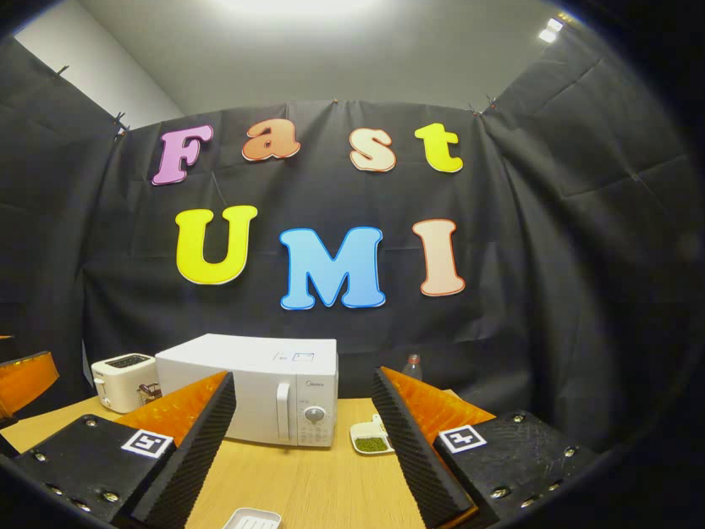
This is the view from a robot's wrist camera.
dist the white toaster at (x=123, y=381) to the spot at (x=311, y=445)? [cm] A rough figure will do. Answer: 48
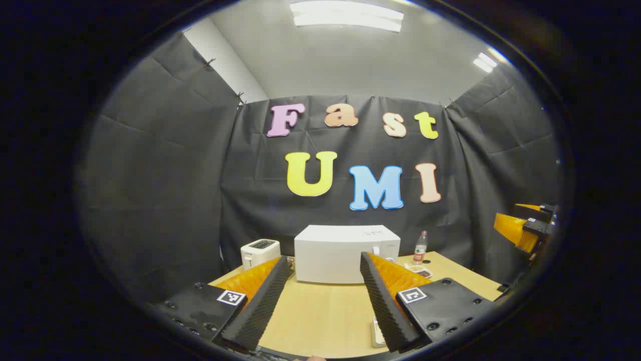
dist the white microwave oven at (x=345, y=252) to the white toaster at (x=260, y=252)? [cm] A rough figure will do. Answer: 37
